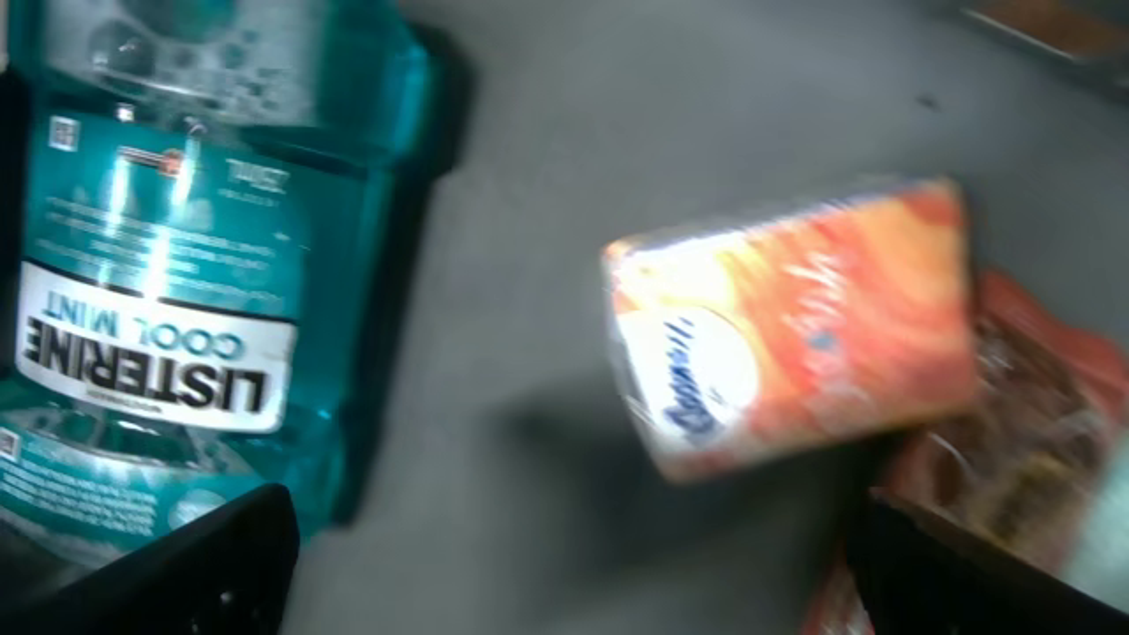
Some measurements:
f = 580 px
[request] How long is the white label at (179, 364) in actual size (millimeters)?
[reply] about 56 mm
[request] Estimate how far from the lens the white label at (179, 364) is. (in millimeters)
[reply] about 115 mm
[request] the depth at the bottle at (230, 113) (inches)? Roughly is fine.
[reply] about 4 in
